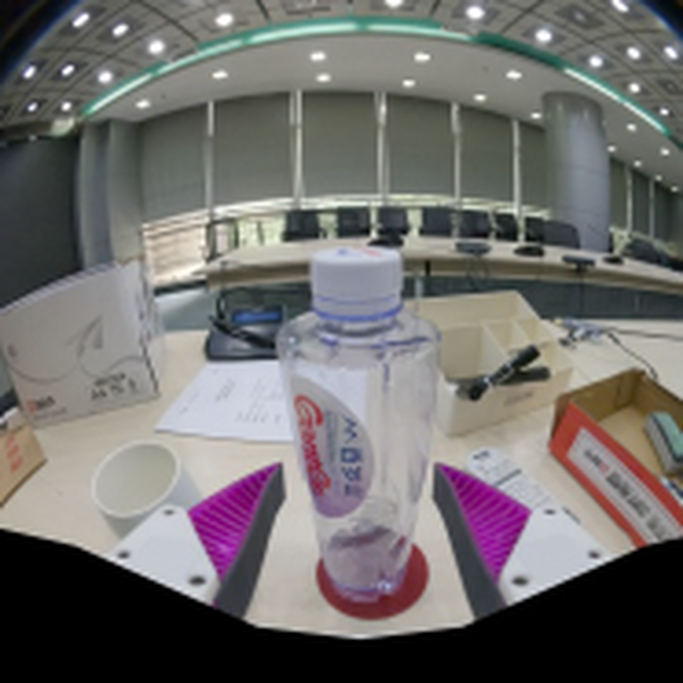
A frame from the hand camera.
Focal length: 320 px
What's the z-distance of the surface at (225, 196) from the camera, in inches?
176.0 inches.

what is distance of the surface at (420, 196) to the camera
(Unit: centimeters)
489.8 centimeters.

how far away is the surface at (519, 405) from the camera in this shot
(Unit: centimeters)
36.6 centimeters.

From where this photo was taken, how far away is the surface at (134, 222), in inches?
158.4 inches.

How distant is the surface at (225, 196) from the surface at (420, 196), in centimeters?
318.2 centimeters.

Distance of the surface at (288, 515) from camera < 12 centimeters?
Nope.

